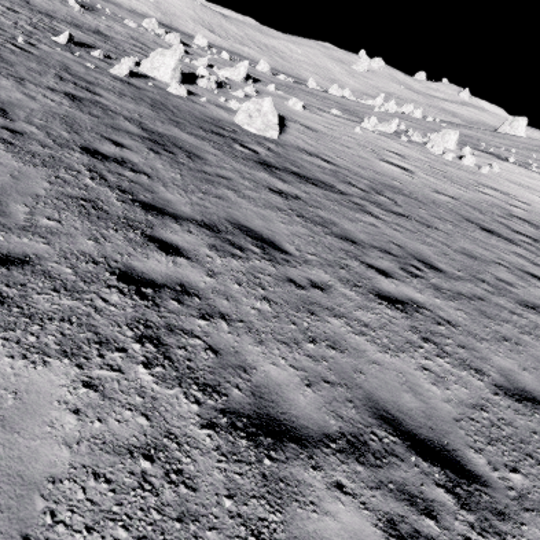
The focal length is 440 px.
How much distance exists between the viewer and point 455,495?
4058 mm

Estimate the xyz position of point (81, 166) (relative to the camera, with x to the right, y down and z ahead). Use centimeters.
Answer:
(-312, -172, 707)

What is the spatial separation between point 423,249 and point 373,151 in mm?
11451

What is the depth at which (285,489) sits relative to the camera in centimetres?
338

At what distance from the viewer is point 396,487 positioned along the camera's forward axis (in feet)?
12.7

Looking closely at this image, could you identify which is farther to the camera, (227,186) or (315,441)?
(227,186)

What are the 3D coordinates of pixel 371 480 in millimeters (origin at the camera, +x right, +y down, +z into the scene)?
(842, 1738, 3812)

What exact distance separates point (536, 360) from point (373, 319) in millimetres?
3029

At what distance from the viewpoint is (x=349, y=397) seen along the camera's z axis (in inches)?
183

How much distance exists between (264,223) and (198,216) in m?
1.40

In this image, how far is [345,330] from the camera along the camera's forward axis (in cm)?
582

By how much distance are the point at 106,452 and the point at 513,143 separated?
45.1 metres

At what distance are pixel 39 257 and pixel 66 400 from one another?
6.42ft

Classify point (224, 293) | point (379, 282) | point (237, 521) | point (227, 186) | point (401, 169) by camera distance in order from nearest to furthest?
point (237, 521)
point (224, 293)
point (379, 282)
point (227, 186)
point (401, 169)

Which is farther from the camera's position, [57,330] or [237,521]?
[57,330]

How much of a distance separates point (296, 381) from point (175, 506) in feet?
6.11

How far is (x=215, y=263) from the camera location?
19.7 feet

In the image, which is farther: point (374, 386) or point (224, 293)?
point (224, 293)

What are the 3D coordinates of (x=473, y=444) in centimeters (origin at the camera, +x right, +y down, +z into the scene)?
(212, 181, 480)

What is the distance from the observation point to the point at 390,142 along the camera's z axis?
24.7 metres

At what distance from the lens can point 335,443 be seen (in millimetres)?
4010

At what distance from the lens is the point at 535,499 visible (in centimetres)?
444

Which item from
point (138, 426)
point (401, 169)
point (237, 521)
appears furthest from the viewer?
point (401, 169)
